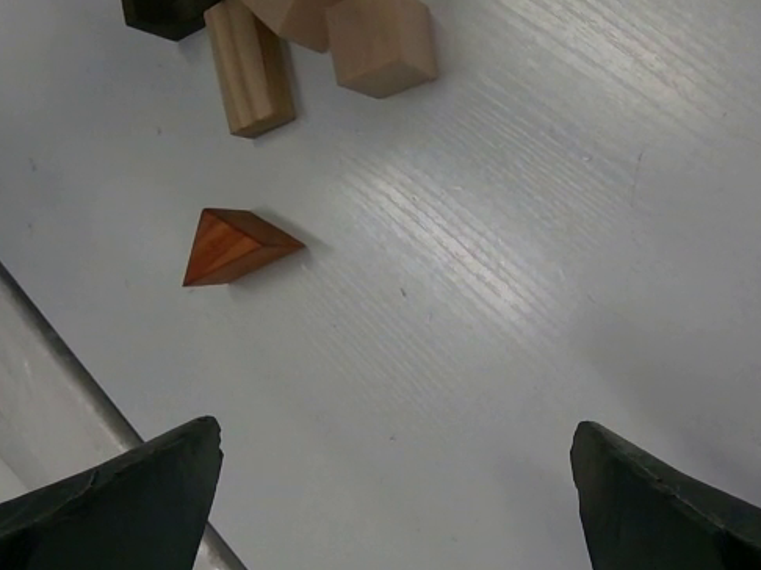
<question>How far does the arm still need to advance before the fingertips are even with the small tan block @ (381, 27)?</question>
<answer>15.5 cm</answer>
<question>Estimate how far the small tan block @ (381, 27) sits to the left or right of the gripper tips.</question>
<answer>left: 0.9 cm</answer>
